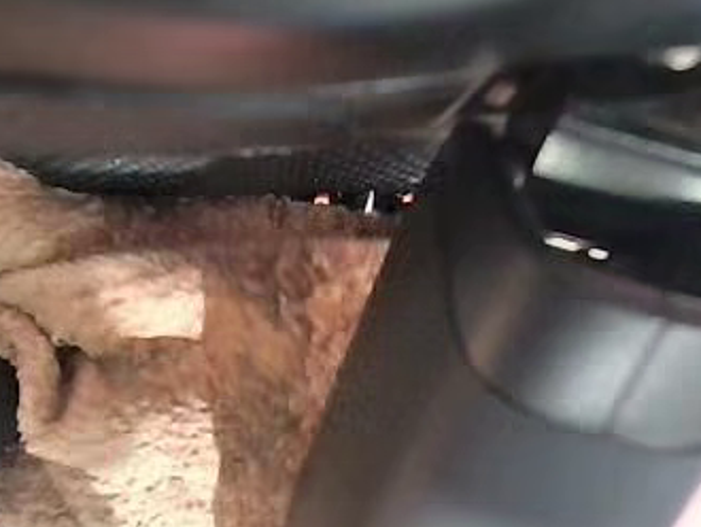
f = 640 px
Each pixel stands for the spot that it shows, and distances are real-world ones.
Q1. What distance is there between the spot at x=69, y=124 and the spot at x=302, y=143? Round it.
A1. 2cm

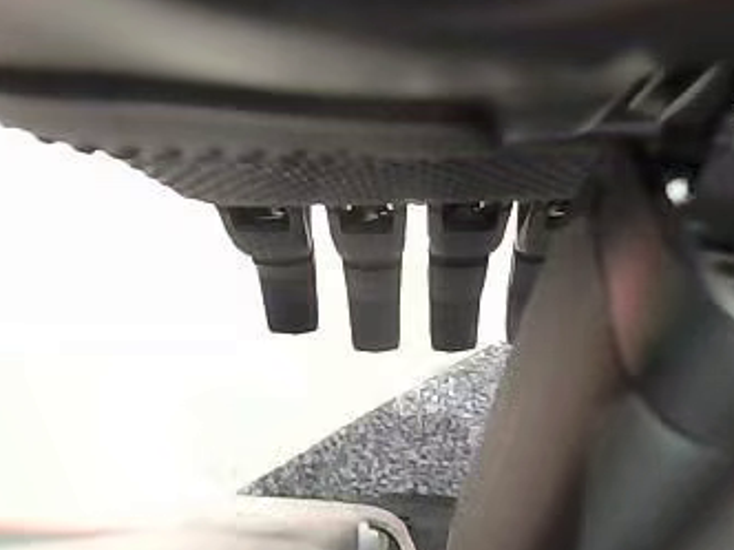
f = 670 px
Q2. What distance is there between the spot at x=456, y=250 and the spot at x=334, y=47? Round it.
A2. 9cm

